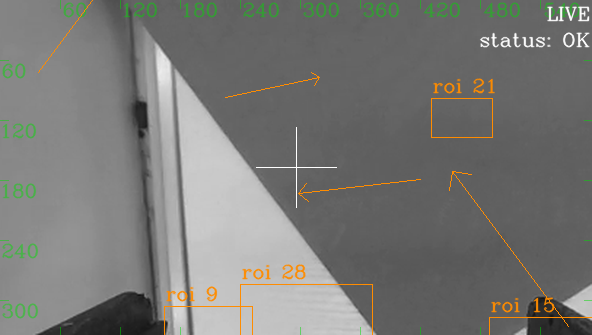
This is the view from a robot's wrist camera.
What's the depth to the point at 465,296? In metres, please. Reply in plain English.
It's 0.33 m away.
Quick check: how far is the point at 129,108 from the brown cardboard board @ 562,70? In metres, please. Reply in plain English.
About 0.25 m.
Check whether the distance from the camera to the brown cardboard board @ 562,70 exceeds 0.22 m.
Yep.
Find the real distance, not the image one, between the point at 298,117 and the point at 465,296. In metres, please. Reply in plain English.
Best guess: 0.13 m.
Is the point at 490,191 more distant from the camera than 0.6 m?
Nope.
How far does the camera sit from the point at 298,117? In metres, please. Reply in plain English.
I'd estimate 0.34 m.
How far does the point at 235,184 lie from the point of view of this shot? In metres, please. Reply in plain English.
Roughly 0.35 m from the viewpoint.
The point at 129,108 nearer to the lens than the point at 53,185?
Nope.
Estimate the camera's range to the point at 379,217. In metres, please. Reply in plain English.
About 0.33 m from the camera.
